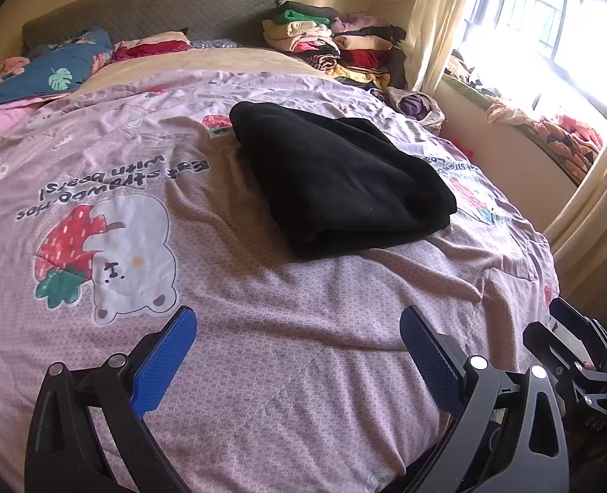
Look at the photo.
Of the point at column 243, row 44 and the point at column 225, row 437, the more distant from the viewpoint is the point at column 243, row 44.
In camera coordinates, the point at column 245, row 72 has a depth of 54.8 cm.
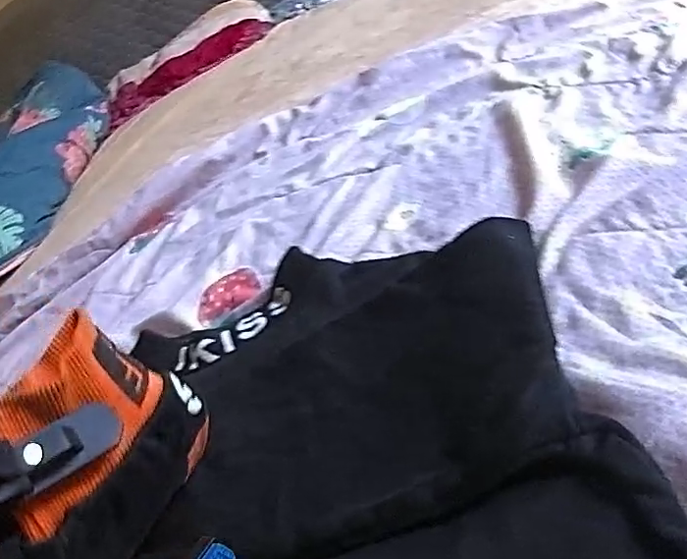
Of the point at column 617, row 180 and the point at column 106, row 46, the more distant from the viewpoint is the point at column 106, row 46.
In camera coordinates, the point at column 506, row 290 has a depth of 28.9 cm.
